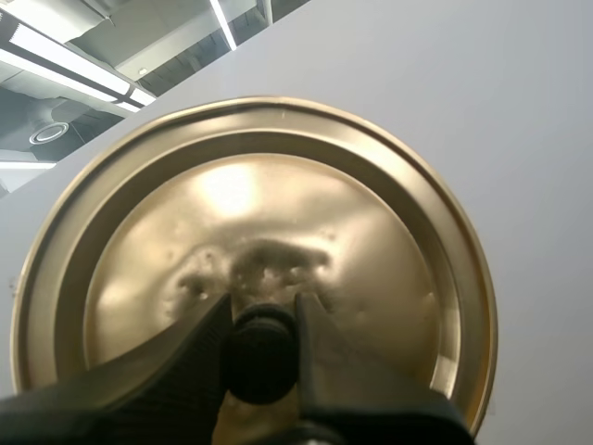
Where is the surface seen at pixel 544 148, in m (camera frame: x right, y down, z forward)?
(0.236, -0.071, 0.349)

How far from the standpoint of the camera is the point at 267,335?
4.23 inches

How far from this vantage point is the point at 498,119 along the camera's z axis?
1.174 ft

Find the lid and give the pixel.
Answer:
[371,213]

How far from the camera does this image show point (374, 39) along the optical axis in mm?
386

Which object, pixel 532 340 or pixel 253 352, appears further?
pixel 532 340

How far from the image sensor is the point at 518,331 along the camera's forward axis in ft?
1.112

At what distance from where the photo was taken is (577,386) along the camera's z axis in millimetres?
322

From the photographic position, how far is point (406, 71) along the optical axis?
0.377 meters

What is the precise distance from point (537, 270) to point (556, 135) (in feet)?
0.437

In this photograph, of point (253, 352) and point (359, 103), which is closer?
point (253, 352)

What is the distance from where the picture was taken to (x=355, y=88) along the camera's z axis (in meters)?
0.378

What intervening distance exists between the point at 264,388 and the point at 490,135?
0.346 meters

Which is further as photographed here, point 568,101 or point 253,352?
point 568,101

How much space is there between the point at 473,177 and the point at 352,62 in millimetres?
173

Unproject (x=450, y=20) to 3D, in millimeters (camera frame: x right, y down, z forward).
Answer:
(158, -215, 382)

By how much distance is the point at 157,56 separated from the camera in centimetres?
127.0

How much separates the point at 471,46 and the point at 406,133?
11.8 cm
